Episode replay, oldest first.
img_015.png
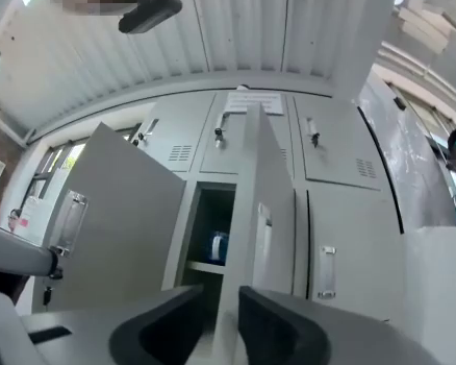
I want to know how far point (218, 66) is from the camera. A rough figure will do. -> around 146 cm
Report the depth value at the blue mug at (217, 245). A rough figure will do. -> around 38 cm
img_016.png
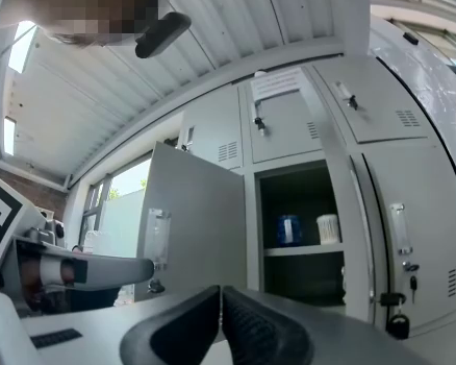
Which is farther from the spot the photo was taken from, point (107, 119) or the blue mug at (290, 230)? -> point (107, 119)
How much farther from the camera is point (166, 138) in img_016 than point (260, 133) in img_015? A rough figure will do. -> 182 cm
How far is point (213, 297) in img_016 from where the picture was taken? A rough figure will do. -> around 8 cm
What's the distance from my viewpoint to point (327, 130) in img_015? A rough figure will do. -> around 49 cm
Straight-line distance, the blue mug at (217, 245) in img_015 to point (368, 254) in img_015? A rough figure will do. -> around 38 cm
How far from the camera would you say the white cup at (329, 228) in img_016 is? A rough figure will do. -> around 36 cm
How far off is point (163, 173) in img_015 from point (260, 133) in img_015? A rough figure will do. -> around 28 cm
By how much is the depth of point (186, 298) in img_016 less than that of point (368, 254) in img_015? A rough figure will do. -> 21 cm
